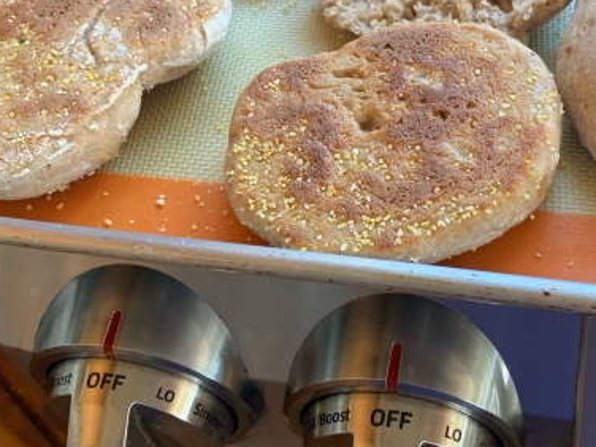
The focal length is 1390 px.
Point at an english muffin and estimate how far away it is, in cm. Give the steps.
Position in the image: (395, 145)
Edge pixels: (227, 173), (557, 116)
Span in pixels = sqrt((557 - 227)**2 + (173 - 116)**2) = 335 px
Actual span ~ 10.2 cm
Depth = focal length * actual span / span in pixels = 1390 * 10.2 / 335 = 42.3 cm
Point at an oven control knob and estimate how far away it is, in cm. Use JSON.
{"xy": [401, 416], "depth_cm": 35.6}
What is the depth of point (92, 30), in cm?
46.1
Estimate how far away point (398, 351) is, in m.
0.36
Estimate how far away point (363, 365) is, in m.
0.36
